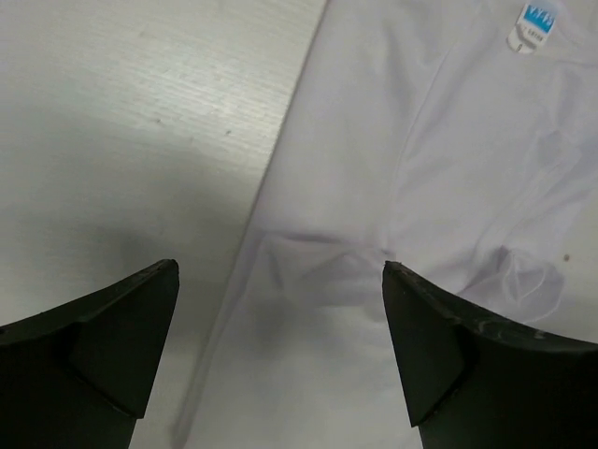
What's the camera depth reading for the blue neck label seen at x=534, y=17? Measure in centimetres. Use a full sentence. The distance from the camera to the blue neck label seen at x=534, y=17 is 23.6 centimeters.
What's the camera depth reading for the point at x=345, y=160? Measure in centimetres. Use a full sentence. The distance from the camera to the point at x=345, y=160 is 22.4 centimeters.
What's the camera depth reading for the point at x=131, y=422? Measure in centimetres. Use a full sentence. The distance from the camera to the point at x=131, y=422 is 10.9 centimeters.
What's the camera depth reading for the point at x=437, y=360? Measure in centimetres. Use a full sentence. The distance from the camera to the point at x=437, y=360 is 9.3 centimeters.
What's the camera depth reading for the point at x=142, y=80? Measure in centimetres. Use a full sentence. The distance from the camera to the point at x=142, y=80 is 18.7 centimeters.
What's the camera depth reading for the point at x=20, y=330? Measure in centimetres. Use a full sentence. The distance from the camera to the point at x=20, y=330 is 7.8 centimeters.
In this picture, how far from the camera is the point at x=141, y=201? Measure in centimetres. Use a full sentence. From the viewpoint of this photo, the point at x=141, y=201 is 20.0 centimeters away.
